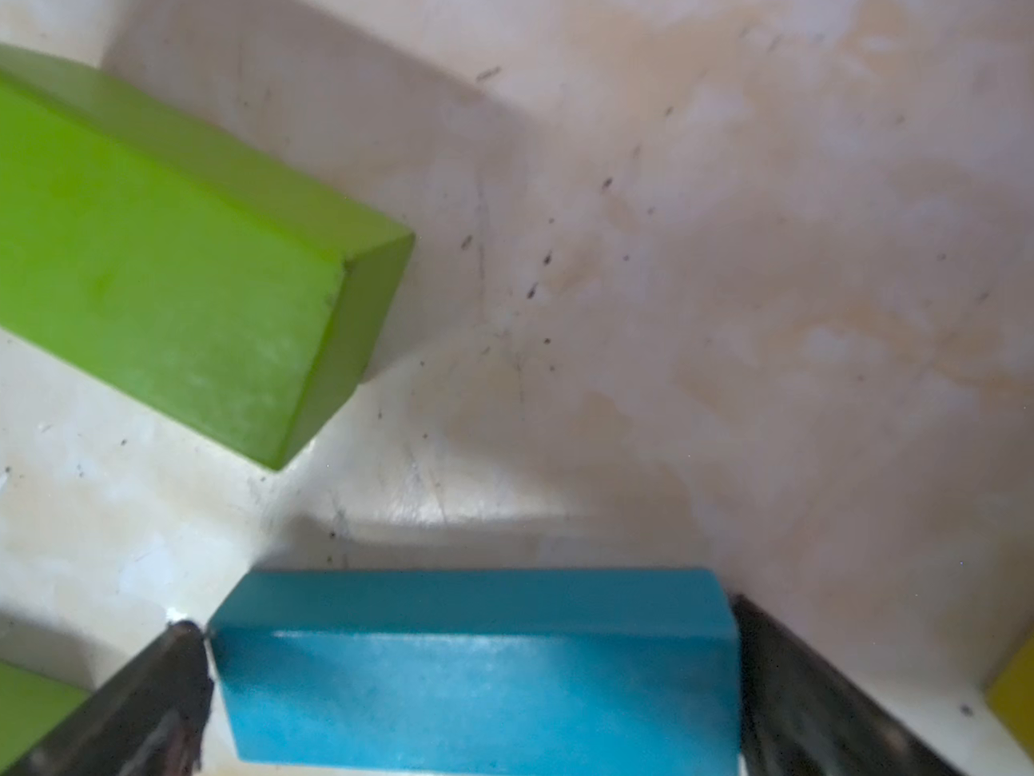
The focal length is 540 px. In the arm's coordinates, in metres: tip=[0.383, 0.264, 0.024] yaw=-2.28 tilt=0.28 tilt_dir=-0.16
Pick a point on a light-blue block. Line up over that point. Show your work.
Light-blue block: pixel (553, 674)
Spot straight below the gripper: (473, 649)
Gap right in the picture ≈ 0.014 m
Gap up in the picture ≈ 0.004 m
Picture right, in the arm's axes = (cos(yaw), sin(yaw)) = (cos(-2.28), sin(-2.28)) = (-0.651, -0.759)
Picture up, in the arm's axes = (-sin(yaw), cos(yaw)) = (0.759, -0.651)
Move = gap right × picture right + gap up × picture up = 0.014 × (-0.651, -0.759) + 0.004 × (0.759, -0.651) = (-0.006, -0.013) m
Target = tip + move = (0.383, 0.264) + (-0.006, -0.013) = (0.377, 0.251) m
Length of the move = √((-0.006)² + (-0.013)²) = 0.014 m
Already lined up (within 0.02 m)? 0.014 < 0.02, so yes
